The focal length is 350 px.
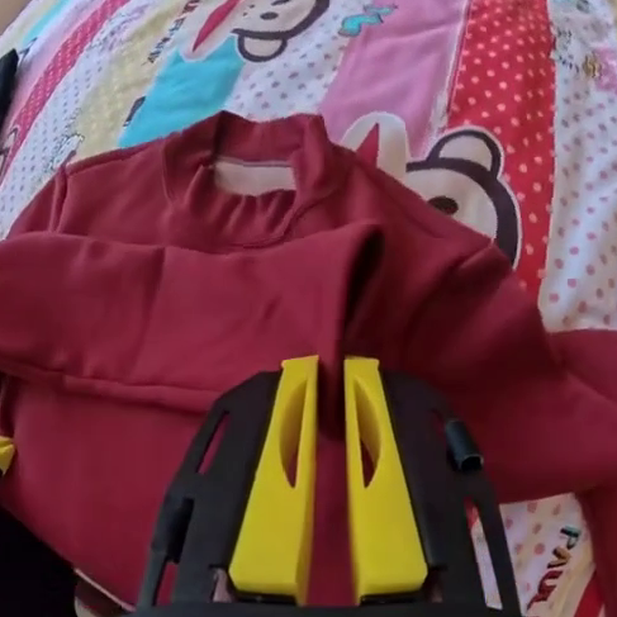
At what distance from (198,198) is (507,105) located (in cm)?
31.9

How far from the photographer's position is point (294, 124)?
1.063ft

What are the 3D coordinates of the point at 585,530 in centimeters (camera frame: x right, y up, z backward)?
(22.9, -17.1, -19.5)

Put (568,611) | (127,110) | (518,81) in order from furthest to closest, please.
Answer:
(127,110) > (518,81) > (568,611)

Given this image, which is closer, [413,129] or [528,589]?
[528,589]

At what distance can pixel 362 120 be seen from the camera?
1.084 ft

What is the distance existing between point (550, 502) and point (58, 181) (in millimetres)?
588

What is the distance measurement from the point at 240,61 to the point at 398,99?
0.213m

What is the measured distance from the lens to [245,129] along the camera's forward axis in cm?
34.4

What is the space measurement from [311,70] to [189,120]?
15.0cm

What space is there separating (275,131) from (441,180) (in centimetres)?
16.4

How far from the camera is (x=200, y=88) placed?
1.297 feet

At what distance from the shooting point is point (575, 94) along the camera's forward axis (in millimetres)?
295

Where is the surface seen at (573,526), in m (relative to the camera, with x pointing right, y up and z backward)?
(0.214, -0.165, -0.197)

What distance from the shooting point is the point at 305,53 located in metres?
0.379

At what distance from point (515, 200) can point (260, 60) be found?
1.113ft

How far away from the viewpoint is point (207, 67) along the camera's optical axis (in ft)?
1.322

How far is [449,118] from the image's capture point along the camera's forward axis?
12.23 inches

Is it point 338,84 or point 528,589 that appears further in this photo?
point 338,84

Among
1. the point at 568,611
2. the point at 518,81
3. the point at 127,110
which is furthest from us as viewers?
the point at 127,110

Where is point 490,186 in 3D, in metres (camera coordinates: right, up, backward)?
(0.159, 0.114, -0.286)

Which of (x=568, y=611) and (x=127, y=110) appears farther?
(x=127, y=110)

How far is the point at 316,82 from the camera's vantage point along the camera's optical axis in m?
0.362
